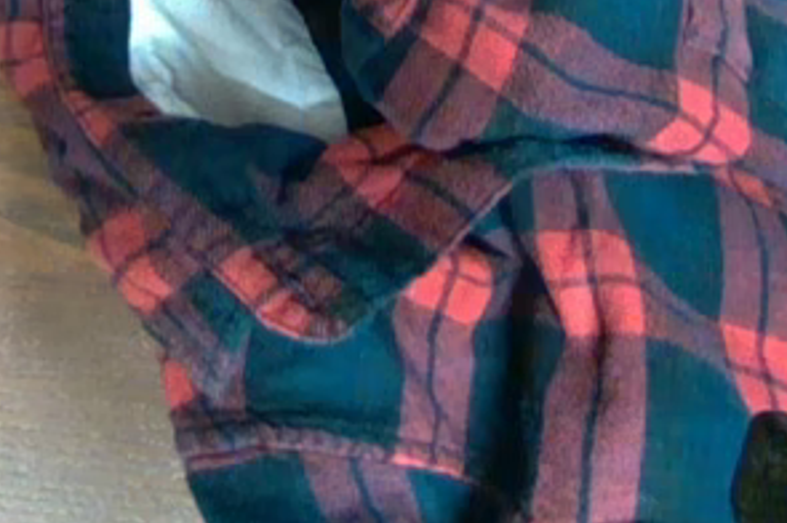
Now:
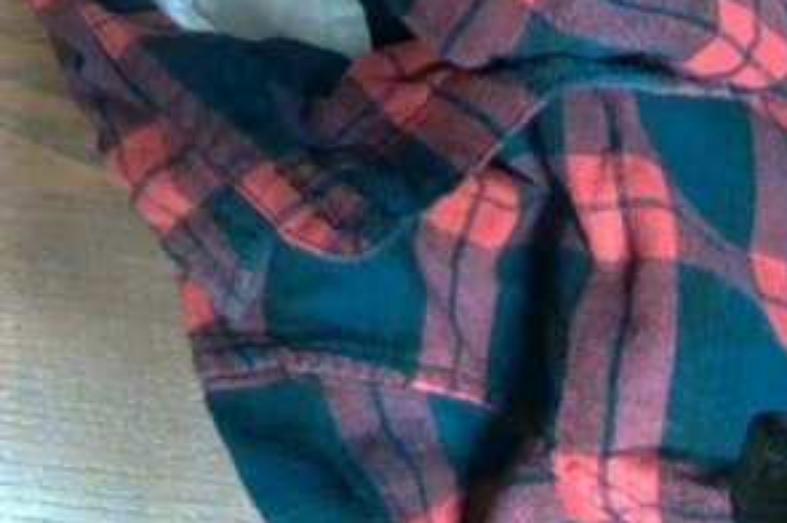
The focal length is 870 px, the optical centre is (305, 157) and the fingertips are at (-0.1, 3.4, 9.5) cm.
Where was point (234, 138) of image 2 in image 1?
[212, 224]
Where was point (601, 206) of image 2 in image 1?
[571, 282]
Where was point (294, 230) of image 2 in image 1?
[271, 314]
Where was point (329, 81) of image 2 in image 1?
[305, 165]
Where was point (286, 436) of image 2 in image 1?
[267, 514]
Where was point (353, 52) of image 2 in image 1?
[329, 135]
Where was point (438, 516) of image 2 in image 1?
out of view
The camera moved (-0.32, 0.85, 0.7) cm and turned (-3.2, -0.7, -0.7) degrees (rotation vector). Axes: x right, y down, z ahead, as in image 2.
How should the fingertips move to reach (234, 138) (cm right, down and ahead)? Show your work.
Match in image 1: (212, 224)
Lens distortion: small
With the camera's turn undone = (212, 224) rotated by (3.2, 0.7, 0.7) degrees = (222, 174)
Disparity in y = 174 - 138 = 36 px
Pixels from centre = 174 - 157 = 17 px
Depth = (focal length · move down - pixels from centre · move ahead) / disparity = (870 · 0.85 - 17 · 0.7) / 36 = (739.5 - 11.9) / 36 = 727.6 / 36 = 20.2 cm
Right of the camera = (x - centre x) · depth / focal length = (234 - 305) · 20.2 / 870 = -1.6 cm
Down from the camera = (y - centre y) · depth / focal length = (138 - 157) · 20.2 / 870 = -0.4 cm
Offset = (right, down, depth) - fingertips = (-1.6, -0.4, 20.2) - (-0.1, 3.4, 9.5) = (-1.5, -3.8, 10.7) cm
Between the fingers? no
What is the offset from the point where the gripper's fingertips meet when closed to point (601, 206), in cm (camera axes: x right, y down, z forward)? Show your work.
Match in image 1: (571, 282)
Lens distortion: small
With the camera's turn undone = (571, 282) rotated by (3.2, 0.7, 0.7) degrees = (580, 236)
Disparity in y = 236 - 206 = 30 px
Pixels from centre = 236 - 157 = 79 px
Depth = (focal length · move down - pixels from centre · move ahead) / disparity = (870 · 0.85 - 79 · 0.7) / 30 = (739.5 - 55.3) / 30 = 684.2 / 30 = 22.8 cm
Right of the camera = (x - centre x) · depth / focal length = (601 - 305) · 22.8 / 870 = 7.8 cm
Down from the camera = (y - centre y) · depth / focal length = (206 - 157) · 22.8 / 870 = 1.3 cm
Offset = (right, down, depth) - fingertips = (7.8, 1.3, 22.8) - (-0.1, 3.4, 9.5) = (7.9, -2.1, 13.3) cm
Between the fingers? no
